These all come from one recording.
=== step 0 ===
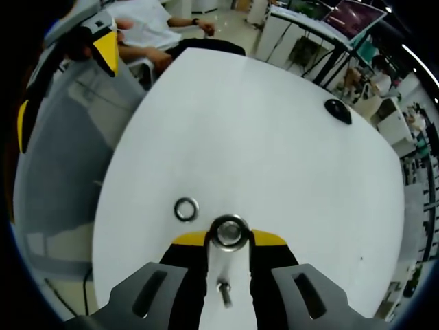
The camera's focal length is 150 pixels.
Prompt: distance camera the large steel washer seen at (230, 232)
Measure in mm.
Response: Seen from the camera, the large steel washer seen at (230, 232) lies at a depth of 126 millimeters.

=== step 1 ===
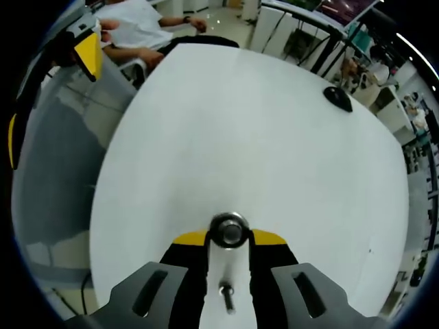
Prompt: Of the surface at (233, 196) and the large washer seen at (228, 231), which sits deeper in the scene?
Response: In this photo, of the surface at (233, 196) and the large washer seen at (228, 231), the more distant one is the surface at (233, 196).

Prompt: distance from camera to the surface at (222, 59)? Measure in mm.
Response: The range from the camera to the surface at (222, 59) is 271 millimeters.

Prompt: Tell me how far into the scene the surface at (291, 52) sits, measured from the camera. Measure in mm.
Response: From where the picture was taken, the surface at (291, 52) is about 1589 millimeters away.

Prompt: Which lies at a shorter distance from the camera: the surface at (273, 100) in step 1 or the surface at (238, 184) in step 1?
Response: Out of the surface at (273, 100) in step 1 and the surface at (238, 184) in step 1, closest to the camera is the surface at (238, 184) in step 1.

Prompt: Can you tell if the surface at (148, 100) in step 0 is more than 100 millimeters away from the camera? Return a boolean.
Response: True

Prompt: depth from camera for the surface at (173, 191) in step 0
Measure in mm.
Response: In camera coordinates, the surface at (173, 191) in step 0 has a depth of 197 millimeters.

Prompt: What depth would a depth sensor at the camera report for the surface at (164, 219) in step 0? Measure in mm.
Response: The surface at (164, 219) in step 0 has a depth from the camera of 183 millimeters.

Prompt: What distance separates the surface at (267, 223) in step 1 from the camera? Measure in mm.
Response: The surface at (267, 223) in step 1 lies at roughly 178 millimeters from the camera.

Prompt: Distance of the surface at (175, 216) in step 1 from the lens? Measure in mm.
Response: The range from the camera to the surface at (175, 216) in step 1 is 171 millimeters.

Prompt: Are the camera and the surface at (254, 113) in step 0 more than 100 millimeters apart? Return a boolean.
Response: True

